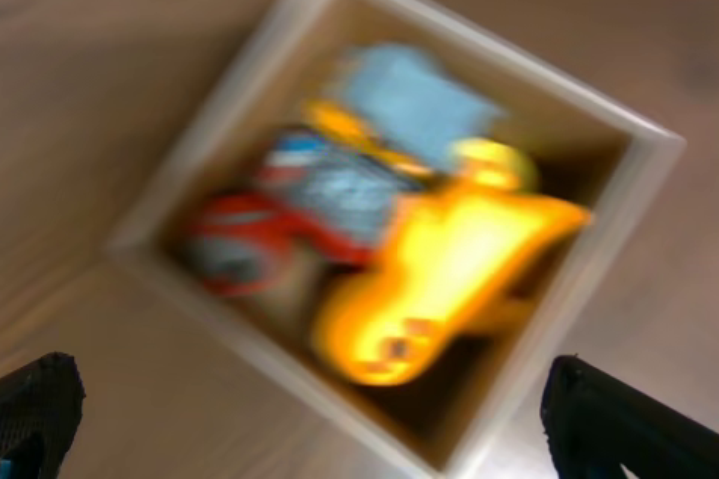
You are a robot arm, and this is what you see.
The orange toy animal located at (473, 230) lies roughly seventeen centimetres from the fingertips.
